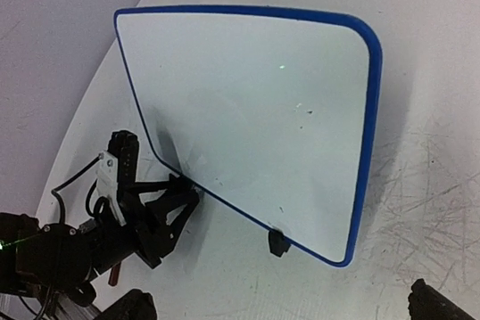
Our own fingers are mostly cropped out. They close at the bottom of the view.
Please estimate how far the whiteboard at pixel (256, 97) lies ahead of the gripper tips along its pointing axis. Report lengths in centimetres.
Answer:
approx. 14.5 cm
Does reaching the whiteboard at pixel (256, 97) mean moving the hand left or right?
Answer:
left
